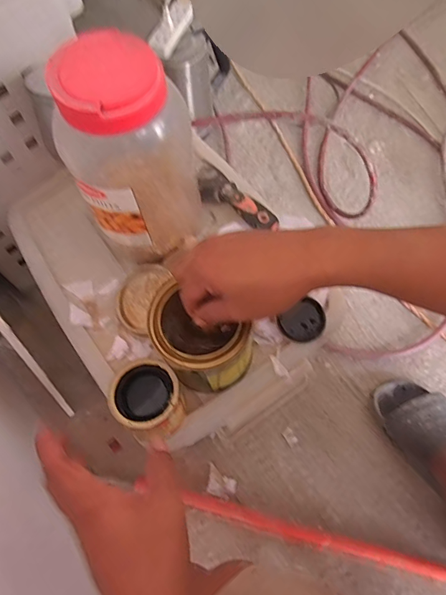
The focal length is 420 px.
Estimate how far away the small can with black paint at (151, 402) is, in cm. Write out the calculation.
Edge pixels: (121, 370), (178, 428)
True span ≈ 9.1 cm
Apparent span = √((178 - 121)² + (428 - 370)²) = 81 px
Depth = focal length · true span / apparent span = 420 · 9.1 / 81 = 47.2 cm
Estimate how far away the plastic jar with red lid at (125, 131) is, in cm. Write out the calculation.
Edge pixels: (70, 39), (183, 243)
True span ≈ 27.3 cm
Apparent span = √((183 - 70)² + (243 - 39)²) = 233 px
Depth = focal length · true span / apparent span = 420 · 27.3 / 233 = 49.2 cm
